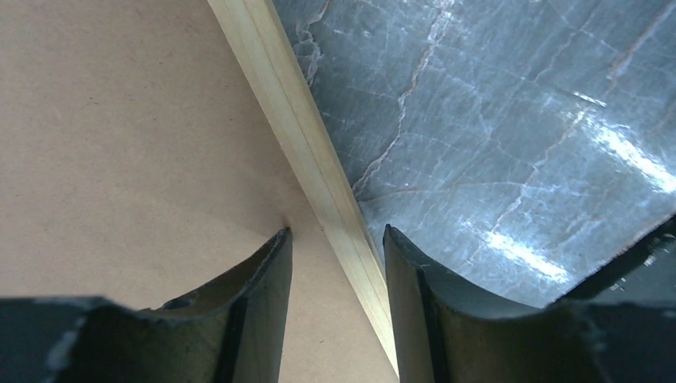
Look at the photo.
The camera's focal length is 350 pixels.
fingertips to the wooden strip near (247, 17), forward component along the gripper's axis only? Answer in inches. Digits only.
1.0
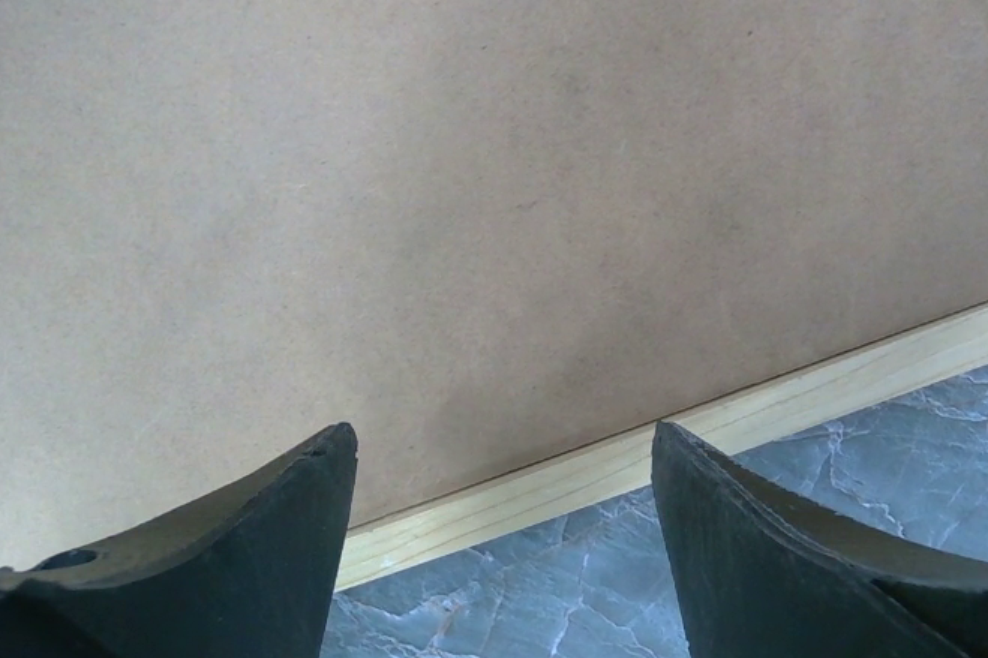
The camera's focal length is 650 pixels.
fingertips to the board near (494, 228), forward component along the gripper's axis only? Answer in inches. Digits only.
2.4
